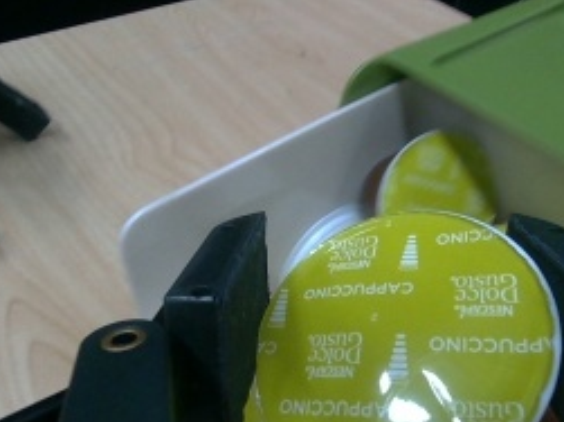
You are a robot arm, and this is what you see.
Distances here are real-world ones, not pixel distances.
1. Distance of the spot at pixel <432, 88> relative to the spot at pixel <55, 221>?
Roughly 22.1 cm.
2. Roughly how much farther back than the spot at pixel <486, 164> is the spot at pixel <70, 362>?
Close to 4.4 cm.
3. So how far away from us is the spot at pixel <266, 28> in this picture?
46.4 cm, roughly.
